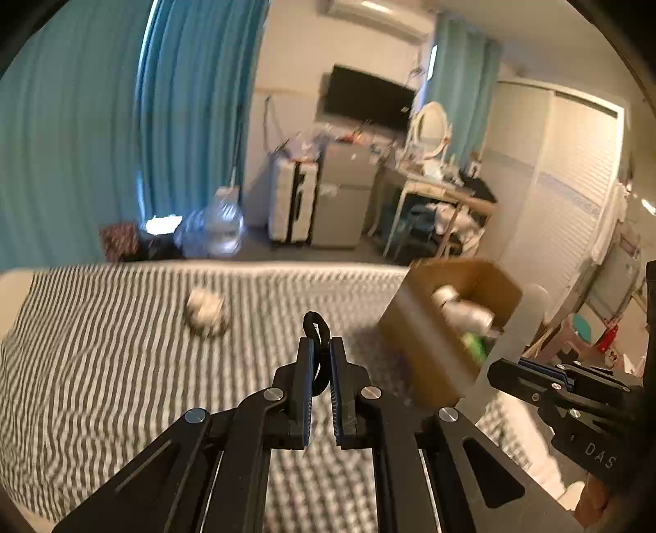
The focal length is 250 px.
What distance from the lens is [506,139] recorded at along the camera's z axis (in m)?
1.626

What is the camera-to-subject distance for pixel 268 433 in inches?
2.48

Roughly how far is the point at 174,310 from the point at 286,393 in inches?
17.80

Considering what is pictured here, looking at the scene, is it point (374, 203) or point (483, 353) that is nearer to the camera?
point (483, 353)

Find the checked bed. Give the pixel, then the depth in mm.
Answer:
[123,349], 341 mm

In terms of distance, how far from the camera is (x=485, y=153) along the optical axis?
1925mm

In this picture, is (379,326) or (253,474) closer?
(253,474)

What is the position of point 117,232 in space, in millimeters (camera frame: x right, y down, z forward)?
(-1373, -327, 1303)

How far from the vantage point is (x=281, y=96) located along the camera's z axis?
1.525m

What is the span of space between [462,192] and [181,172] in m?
2.333

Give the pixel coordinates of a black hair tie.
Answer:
(315, 325)

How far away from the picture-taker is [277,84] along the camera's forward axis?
4.803 ft

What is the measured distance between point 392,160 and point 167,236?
6.053 ft

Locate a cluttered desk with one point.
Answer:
[443,193]

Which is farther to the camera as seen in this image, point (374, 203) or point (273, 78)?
point (374, 203)

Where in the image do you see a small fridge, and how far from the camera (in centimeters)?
[345, 197], 173.6 centimeters

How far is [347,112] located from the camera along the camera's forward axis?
1.640 m

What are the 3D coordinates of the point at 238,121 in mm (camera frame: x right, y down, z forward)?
(-623, -1241, 1612)

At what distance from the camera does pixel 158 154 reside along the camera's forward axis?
5.153 ft

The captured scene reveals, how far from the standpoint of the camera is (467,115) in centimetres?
172.2

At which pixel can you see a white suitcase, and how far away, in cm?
(293,205), 168.4 cm

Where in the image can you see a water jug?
(224, 226)

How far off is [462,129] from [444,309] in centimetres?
234.3
